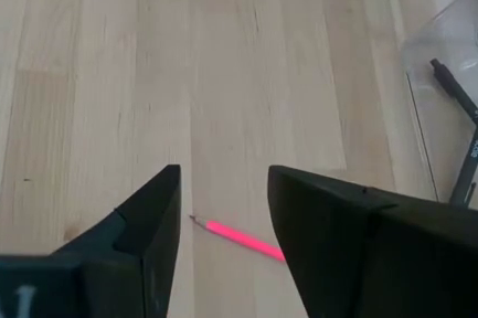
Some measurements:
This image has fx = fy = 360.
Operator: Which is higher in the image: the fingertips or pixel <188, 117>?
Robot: pixel <188, 117>
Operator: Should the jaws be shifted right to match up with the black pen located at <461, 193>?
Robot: yes
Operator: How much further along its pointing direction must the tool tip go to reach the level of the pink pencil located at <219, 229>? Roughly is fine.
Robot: ~14 centimeters
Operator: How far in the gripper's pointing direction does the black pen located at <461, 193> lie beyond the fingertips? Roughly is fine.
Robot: ~20 centimeters
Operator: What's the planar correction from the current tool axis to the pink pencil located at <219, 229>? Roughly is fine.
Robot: right: 1 centimeter, then down: 12 centimeters
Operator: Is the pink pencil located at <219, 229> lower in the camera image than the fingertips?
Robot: yes
